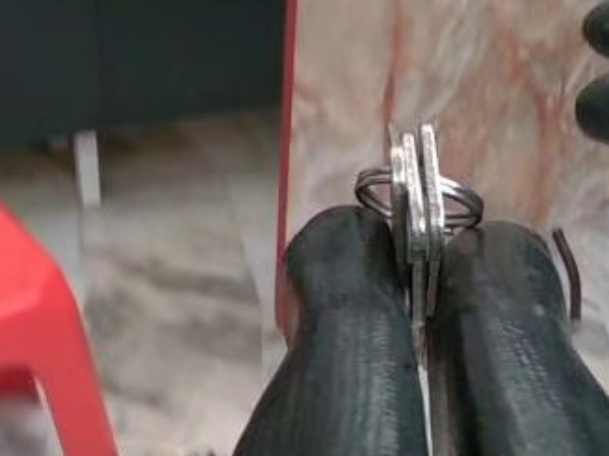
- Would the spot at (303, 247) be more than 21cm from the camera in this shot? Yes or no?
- no
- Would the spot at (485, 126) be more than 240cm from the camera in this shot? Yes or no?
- no
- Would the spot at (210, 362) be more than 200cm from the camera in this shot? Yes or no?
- no
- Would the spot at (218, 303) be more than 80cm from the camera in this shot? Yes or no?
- yes
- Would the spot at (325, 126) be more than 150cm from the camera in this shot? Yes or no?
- no
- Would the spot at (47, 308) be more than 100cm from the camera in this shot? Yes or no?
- no
